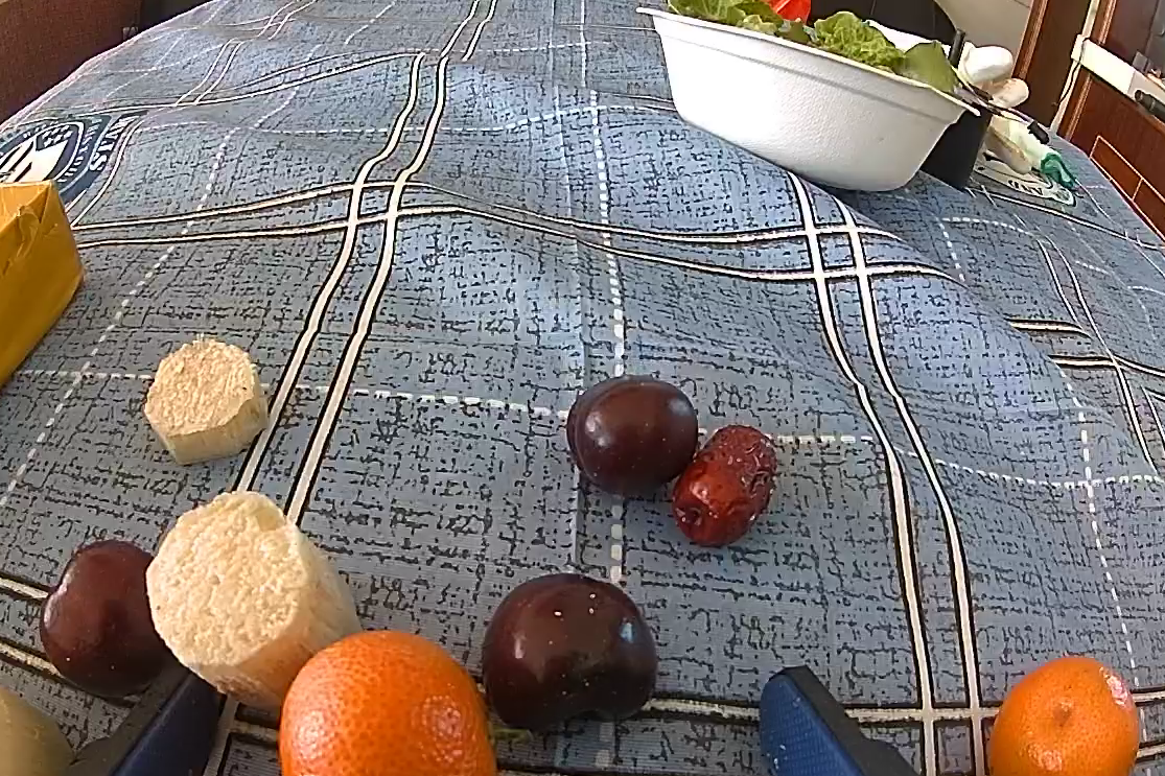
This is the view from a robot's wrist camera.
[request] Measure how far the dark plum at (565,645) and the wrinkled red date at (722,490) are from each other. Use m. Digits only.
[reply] 0.047
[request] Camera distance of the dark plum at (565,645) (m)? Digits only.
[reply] 0.100
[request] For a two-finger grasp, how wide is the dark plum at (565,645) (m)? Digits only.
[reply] 0.029
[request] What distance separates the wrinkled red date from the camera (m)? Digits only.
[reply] 0.121
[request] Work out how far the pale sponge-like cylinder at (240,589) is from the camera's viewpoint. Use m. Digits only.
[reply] 0.093
